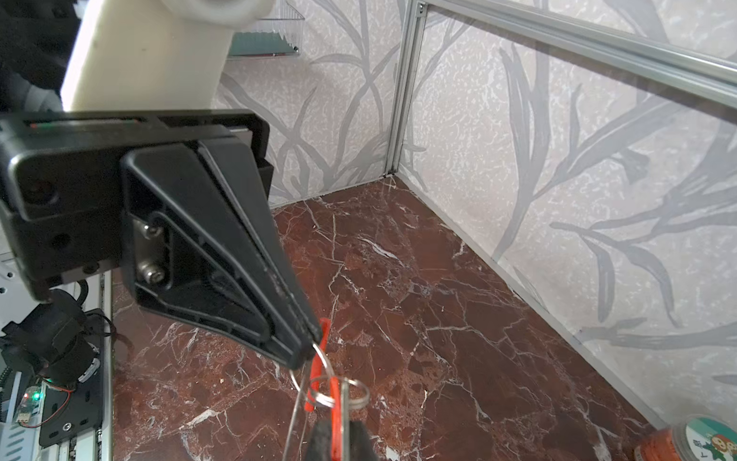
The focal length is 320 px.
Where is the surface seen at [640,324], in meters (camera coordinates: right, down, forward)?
(0.413, 0.138, 0.532)

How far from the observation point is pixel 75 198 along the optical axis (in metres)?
0.090

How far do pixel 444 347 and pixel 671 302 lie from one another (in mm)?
315

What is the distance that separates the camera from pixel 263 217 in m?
0.112

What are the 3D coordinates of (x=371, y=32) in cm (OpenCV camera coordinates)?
(0.0, -40.0, 73.0)

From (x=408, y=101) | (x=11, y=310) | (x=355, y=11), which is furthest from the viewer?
(x=408, y=101)

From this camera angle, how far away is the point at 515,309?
0.627 m

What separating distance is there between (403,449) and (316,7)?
0.733 meters

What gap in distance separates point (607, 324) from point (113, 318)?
2.757 ft

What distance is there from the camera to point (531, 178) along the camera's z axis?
629 mm

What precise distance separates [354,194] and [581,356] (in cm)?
55.6

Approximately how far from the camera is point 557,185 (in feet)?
1.945

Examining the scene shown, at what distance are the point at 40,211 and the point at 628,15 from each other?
0.622 m

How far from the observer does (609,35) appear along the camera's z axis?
46.2 centimetres

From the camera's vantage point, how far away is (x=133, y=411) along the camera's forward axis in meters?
0.409

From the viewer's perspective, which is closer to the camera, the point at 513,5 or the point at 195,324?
the point at 195,324

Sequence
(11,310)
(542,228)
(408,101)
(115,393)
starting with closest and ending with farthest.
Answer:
(11,310)
(115,393)
(542,228)
(408,101)

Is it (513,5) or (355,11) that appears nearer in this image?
(513,5)

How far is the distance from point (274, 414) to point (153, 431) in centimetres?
16.4

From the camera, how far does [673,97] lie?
1.474ft

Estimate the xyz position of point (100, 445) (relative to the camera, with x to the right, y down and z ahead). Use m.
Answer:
(-0.360, 0.269, 0.377)

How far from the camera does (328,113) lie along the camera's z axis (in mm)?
787

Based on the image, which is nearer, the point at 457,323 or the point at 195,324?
the point at 195,324
